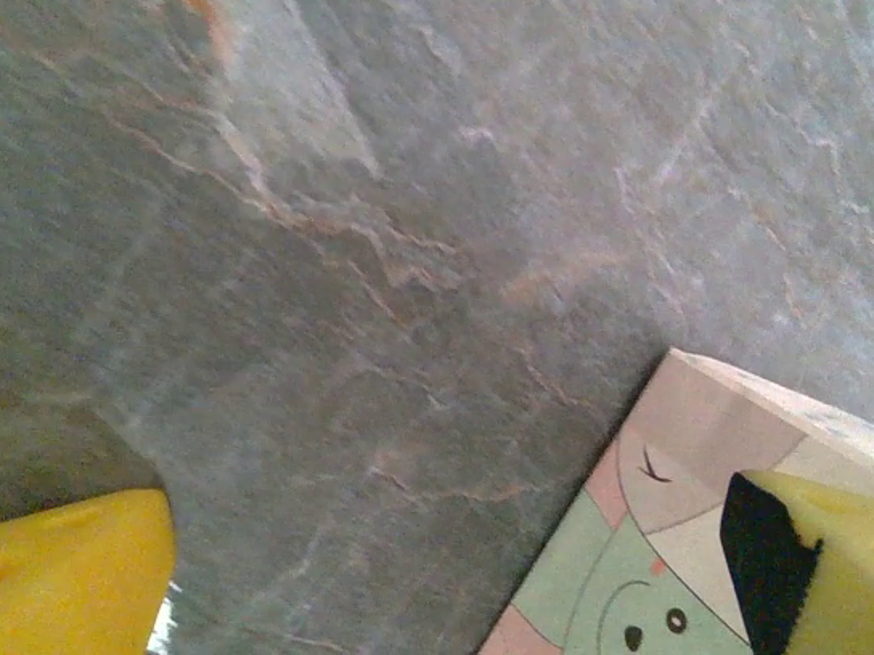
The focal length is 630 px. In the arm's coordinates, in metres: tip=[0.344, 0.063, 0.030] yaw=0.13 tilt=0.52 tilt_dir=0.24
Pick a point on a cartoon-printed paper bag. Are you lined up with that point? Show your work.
Cartoon-printed paper bag: pixel (628, 578)
Spot straight below the gripper: (389, 434)
Gap right in the image ≈ 0.040 m
Gap up in the image ≈ -0.036 m
Image right, in the arm's axes = (cos(yaw), sin(yaw)) = (cos(0.13), sin(0.13)) = (0.992, 0.130)
Image up, in the arm's axes = (-sin(yaw), cos(yaw)) = (-0.130, 0.992)
Move = gap right × image right + gap up × image up = 0.040 × (0.992, 0.130) + (-0.036) × (-0.130, 0.992) = (0.044, -0.031) m
Target = tip + move = (0.344, 0.063) + (0.044, -0.031) = (0.388, 0.032) m
Distance to move = √(0.044² + (-0.031)²) = 0.054 m
Lined up (within 0.02 m)? 0.054 ≥ 0.02, so no
